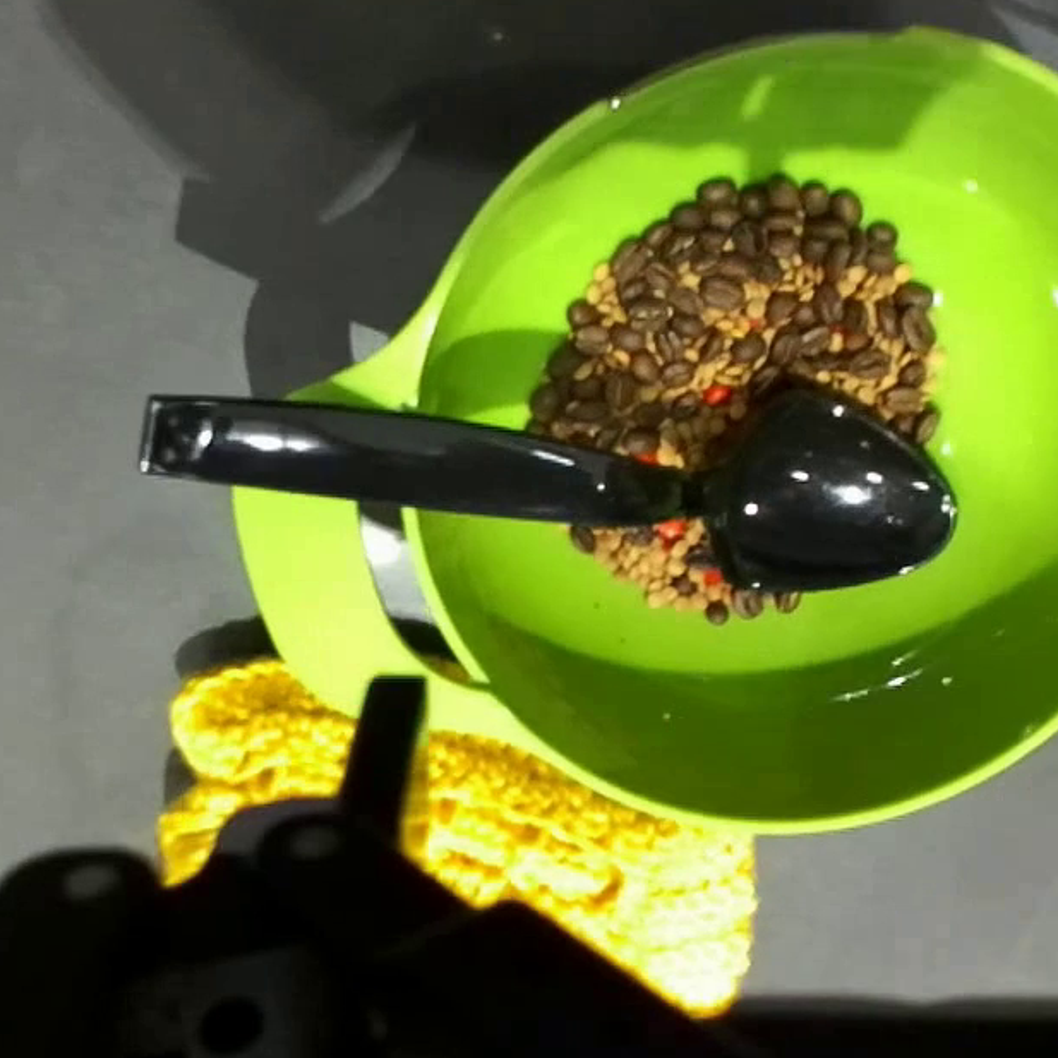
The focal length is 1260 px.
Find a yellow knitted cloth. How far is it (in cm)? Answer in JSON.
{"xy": [518, 837], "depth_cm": 35.8}
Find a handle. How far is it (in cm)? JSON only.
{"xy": [299, 446], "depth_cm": 26.5}
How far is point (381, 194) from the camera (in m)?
0.351
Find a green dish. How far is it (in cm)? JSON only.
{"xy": [808, 721], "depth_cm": 37.9}
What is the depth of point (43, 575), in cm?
38.4
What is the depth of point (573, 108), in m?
0.346
